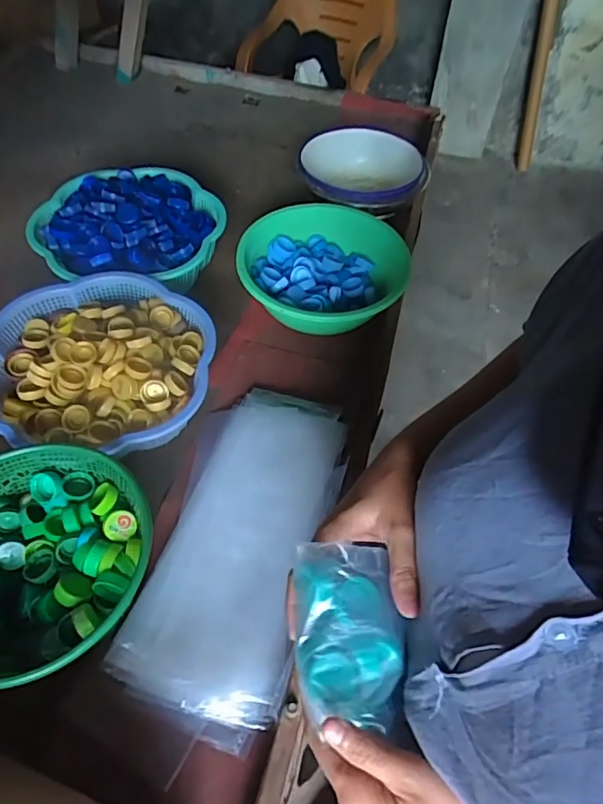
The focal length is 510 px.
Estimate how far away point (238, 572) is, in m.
0.526
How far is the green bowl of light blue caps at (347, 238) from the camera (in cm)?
73.5
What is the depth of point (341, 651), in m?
0.299
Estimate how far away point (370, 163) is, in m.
0.836
